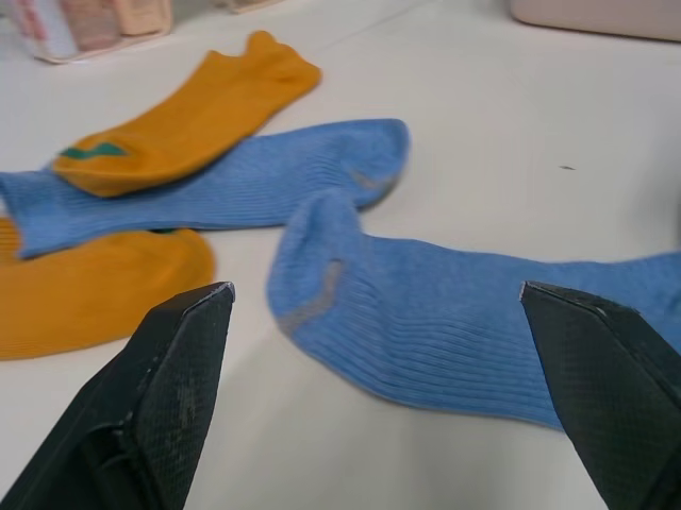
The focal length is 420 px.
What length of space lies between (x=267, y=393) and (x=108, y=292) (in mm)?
78

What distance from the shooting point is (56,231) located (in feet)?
0.627

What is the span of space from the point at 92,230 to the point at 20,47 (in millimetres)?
289

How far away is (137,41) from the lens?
373mm

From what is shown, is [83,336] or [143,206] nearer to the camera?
[83,336]

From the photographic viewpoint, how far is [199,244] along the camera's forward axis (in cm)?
19.5

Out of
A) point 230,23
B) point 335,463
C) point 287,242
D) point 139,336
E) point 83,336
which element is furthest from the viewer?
point 230,23

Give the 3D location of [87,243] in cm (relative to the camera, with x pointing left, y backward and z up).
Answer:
(11.0, -18.4, 0.5)

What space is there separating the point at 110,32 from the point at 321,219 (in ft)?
0.967

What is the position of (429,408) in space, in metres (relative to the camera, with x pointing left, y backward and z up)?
(-0.031, -0.146, -0.053)

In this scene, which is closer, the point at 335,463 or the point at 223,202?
the point at 335,463

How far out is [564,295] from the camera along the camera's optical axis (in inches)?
3.31

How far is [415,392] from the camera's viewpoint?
0.149 meters

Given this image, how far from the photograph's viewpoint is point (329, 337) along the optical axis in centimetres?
16.1

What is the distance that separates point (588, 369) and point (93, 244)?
0.187 m

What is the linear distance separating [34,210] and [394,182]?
0.180 metres

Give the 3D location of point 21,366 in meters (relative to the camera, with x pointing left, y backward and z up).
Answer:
(0.118, -0.156, -0.041)

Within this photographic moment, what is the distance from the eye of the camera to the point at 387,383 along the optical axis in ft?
0.496

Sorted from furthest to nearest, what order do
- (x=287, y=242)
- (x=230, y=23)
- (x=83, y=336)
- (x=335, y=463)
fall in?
(x=230, y=23) > (x=287, y=242) > (x=83, y=336) > (x=335, y=463)

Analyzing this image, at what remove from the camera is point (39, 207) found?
201mm

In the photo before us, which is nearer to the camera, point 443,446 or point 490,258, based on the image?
point 443,446

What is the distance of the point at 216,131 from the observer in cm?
25.7

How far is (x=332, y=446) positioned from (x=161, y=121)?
8.67 inches
